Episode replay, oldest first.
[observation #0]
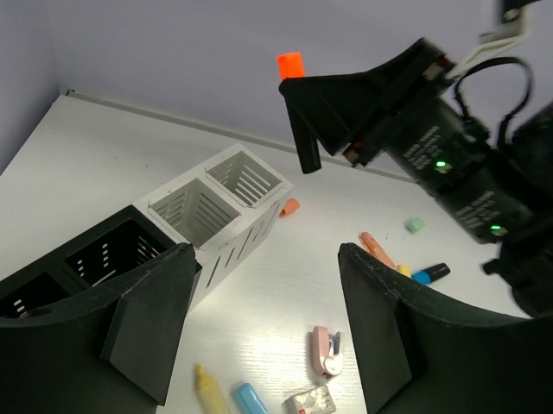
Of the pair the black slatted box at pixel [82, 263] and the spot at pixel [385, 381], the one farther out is the black slatted box at pixel [82, 263].
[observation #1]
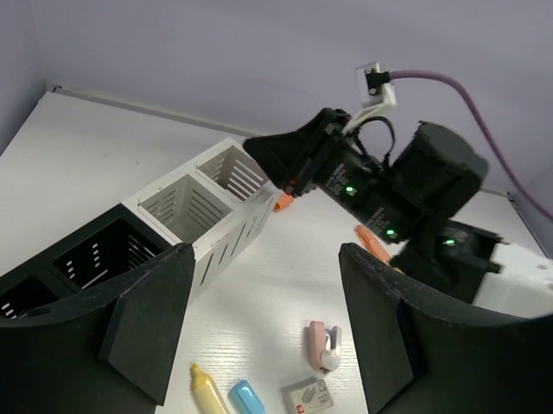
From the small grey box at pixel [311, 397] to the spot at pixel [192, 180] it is 11.7 inches.
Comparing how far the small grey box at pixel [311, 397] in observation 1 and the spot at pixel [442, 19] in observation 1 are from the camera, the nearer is the small grey box at pixel [311, 397] in observation 1.
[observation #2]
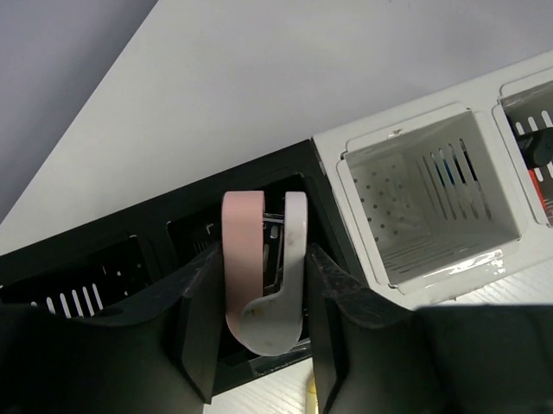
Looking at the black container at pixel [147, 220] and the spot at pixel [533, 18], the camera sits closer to the black container at pixel [147, 220].
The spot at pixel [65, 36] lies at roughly 10.9 inches from the camera.
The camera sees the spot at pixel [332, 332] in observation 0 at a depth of 19.3 inches.
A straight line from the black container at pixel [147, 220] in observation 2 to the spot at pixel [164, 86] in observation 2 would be 7.3 inches long.
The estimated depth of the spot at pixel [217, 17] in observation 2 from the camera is 12.4 inches.
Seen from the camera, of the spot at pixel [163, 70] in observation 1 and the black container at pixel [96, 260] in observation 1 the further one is the spot at pixel [163, 70] in observation 1.
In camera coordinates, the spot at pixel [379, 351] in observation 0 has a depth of 3.5 inches.
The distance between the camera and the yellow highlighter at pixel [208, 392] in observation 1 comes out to 14.7 inches.
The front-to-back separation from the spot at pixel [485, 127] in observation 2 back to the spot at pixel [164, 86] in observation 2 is 5.1 inches.
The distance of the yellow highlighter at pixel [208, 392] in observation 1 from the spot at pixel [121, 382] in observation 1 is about 13.1 inches.
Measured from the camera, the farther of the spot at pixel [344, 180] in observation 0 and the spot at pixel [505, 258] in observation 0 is the spot at pixel [344, 180] in observation 0.
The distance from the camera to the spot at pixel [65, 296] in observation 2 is 8.6 inches.
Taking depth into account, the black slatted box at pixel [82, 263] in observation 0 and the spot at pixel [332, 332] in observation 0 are 13.4 inches apart.
